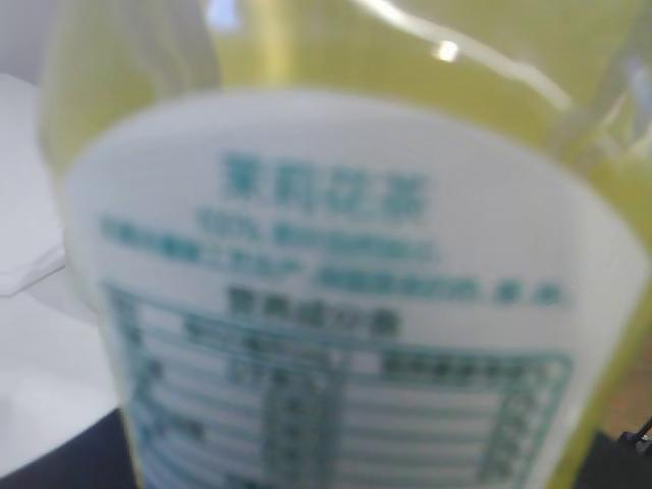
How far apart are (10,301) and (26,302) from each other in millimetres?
15

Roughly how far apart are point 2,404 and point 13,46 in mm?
719

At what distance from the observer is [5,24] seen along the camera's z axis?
2.879 feet

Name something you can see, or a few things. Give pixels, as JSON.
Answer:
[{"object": "bottle label", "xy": [336, 326]}]

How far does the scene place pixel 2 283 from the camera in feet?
1.78

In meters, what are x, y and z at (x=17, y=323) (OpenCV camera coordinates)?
(-0.306, 0.094, 0.501)

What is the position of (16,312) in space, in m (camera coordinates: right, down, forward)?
(-0.314, 0.085, 0.513)

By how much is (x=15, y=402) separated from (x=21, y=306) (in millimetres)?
121

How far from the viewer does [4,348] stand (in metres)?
0.47

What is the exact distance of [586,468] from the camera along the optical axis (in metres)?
0.07

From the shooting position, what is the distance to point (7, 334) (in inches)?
19.24

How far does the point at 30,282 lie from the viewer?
550mm

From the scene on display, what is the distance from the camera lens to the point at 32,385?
44.9 cm

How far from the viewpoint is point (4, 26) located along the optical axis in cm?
88.3
